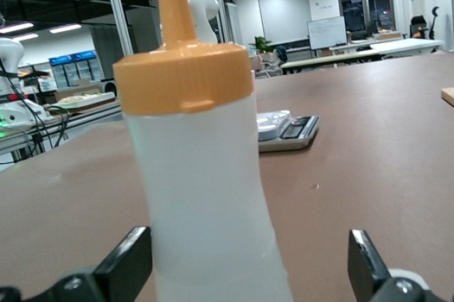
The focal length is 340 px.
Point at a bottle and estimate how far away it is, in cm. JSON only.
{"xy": [188, 97], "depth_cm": 11.1}
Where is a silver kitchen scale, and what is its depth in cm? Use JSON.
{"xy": [282, 132], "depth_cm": 53.7}
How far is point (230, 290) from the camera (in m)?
0.128
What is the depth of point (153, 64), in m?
0.108
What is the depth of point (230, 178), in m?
0.124
